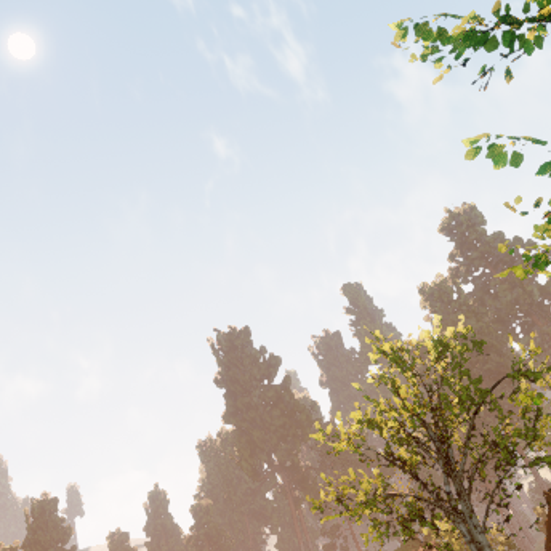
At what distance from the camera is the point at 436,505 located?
22.2 meters

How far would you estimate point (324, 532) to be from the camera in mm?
78112

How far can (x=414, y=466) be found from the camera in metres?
27.8

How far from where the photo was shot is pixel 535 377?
64.4 ft

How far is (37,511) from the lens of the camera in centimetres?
8161

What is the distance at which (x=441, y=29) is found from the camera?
146 inches

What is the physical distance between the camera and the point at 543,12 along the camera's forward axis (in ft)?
11.5
